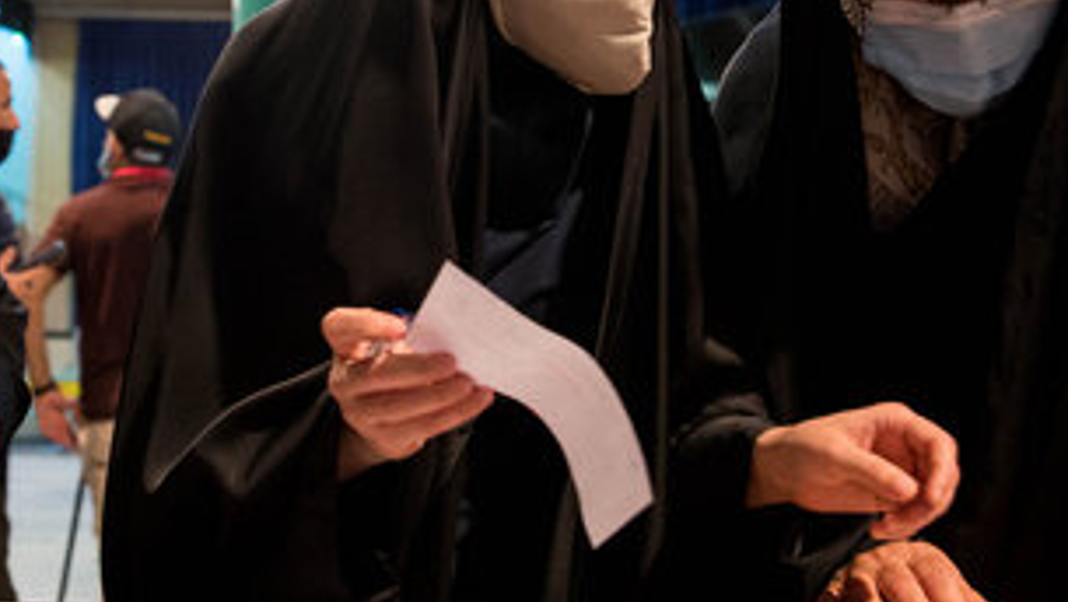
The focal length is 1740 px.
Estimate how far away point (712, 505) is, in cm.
108.5
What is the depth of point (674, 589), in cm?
113.3
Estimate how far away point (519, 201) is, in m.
1.171
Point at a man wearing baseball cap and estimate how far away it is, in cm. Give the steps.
Location: (103, 271)
Edges: (103, 519), (141, 89)
Apparent span = sqrt((141 - 103)^2 + (519 - 89)^2) = 432 px
Physical span: about 82.8 cm
Depth = focal length * physical span / apparent span = 1740 * 82.8 / 432 = 333.5 cm
